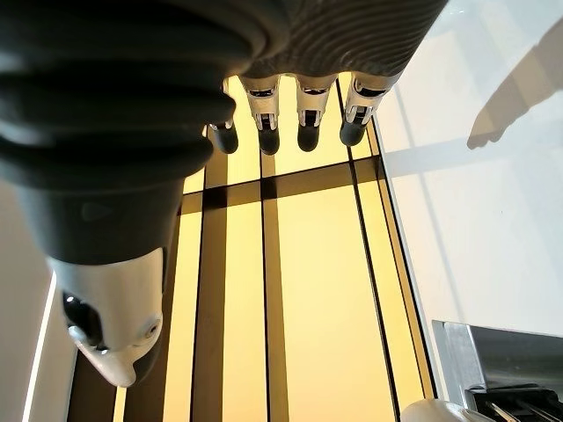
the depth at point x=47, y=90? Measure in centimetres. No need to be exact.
Approximately 4 cm.
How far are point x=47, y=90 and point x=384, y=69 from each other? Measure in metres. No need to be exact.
I get 0.09 m.
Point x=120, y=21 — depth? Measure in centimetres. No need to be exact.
4 cm or so.
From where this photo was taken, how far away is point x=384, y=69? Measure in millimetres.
Its depth is about 91 mm.
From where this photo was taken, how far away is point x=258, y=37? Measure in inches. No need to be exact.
Maybe 2 in.
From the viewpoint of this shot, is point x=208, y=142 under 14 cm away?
Yes.
